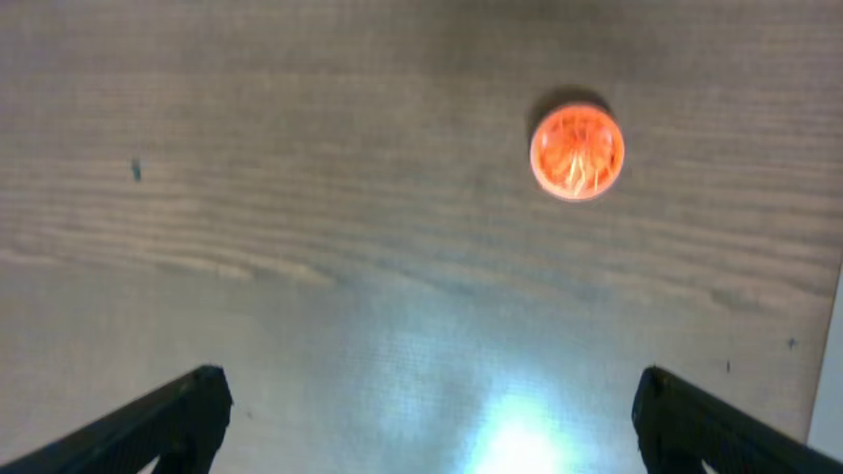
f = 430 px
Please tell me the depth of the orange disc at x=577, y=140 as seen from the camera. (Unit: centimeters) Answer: 24.3
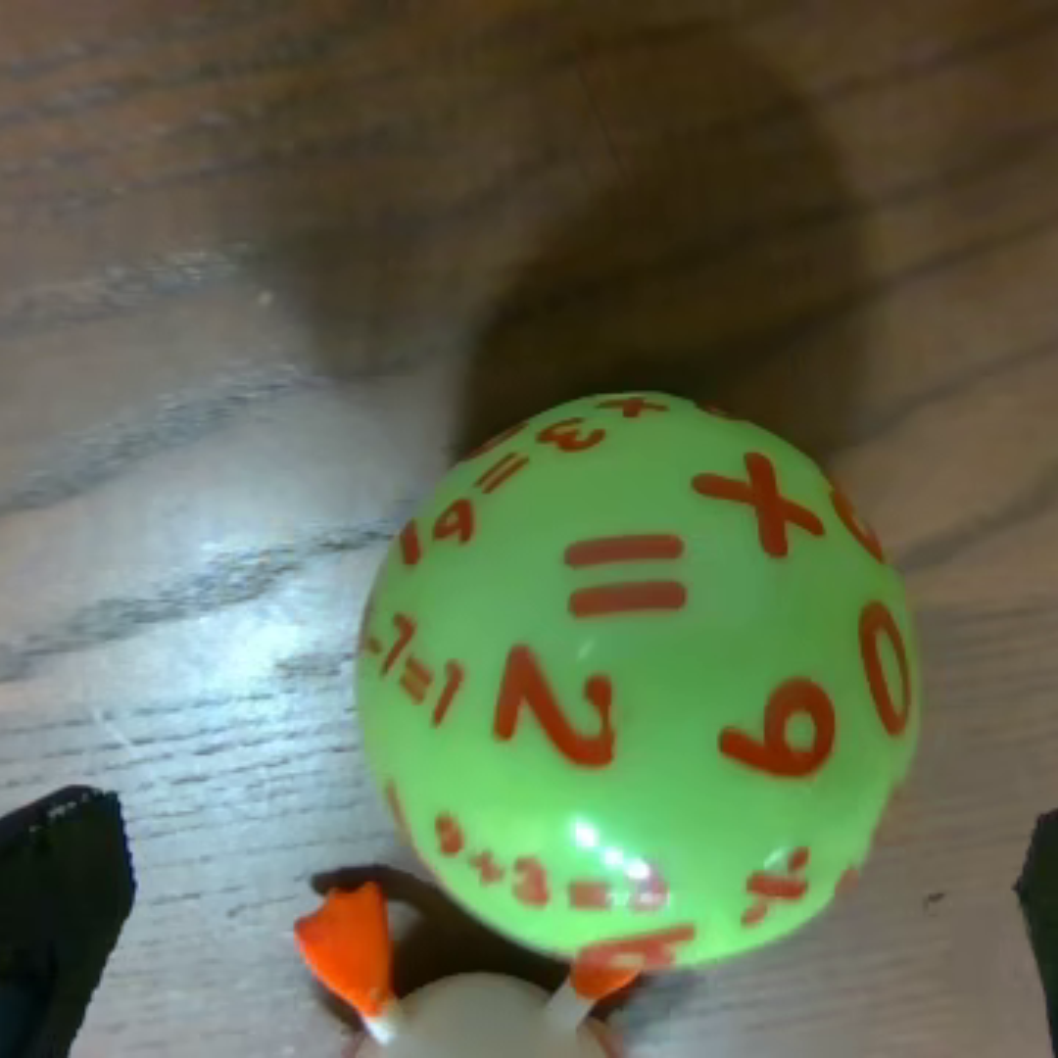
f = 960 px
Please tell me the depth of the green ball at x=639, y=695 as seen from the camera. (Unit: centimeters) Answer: 8.5
